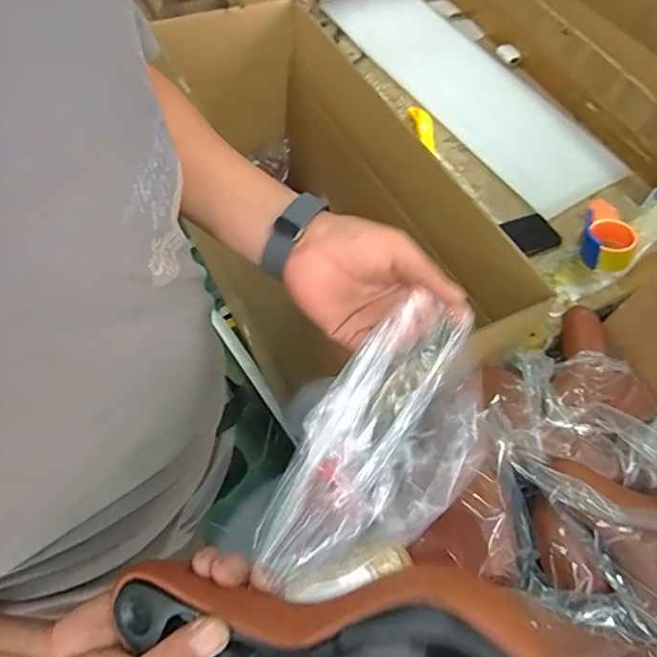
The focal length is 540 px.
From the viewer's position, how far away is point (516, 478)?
0.688 meters

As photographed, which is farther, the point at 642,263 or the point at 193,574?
the point at 642,263

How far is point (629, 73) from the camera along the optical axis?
1040 mm

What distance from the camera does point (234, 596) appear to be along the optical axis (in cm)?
32.9

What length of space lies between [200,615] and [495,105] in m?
1.128

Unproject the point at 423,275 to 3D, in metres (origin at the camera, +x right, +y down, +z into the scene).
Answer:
(0.070, -0.040, 0.396)

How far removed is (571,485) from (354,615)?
1.484 feet

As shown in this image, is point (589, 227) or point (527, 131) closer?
point (589, 227)

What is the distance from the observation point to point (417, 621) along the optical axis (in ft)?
0.906

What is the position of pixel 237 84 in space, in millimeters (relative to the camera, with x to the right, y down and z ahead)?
(-201, -537, 1161)

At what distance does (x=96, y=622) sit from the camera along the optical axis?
0.341 meters

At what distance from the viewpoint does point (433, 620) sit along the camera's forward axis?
0.899ft

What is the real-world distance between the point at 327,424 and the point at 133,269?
16.2cm

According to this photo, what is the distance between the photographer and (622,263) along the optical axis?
36.27 inches

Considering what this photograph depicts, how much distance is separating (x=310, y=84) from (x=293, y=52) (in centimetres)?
7.4

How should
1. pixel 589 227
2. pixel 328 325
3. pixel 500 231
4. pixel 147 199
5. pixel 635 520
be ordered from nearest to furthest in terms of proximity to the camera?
pixel 147 199, pixel 328 325, pixel 635 520, pixel 500 231, pixel 589 227

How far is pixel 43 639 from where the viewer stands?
1.129 feet

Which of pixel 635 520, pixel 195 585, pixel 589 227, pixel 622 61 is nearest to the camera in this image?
pixel 195 585

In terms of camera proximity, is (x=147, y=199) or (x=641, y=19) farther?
(x=641, y=19)

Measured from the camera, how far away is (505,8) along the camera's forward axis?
120.6 centimetres

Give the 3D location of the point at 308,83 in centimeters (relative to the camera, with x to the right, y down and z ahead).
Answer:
(-4.2, -50.4, 108.4)

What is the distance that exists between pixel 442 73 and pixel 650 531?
39.17 inches

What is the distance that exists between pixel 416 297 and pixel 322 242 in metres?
0.085
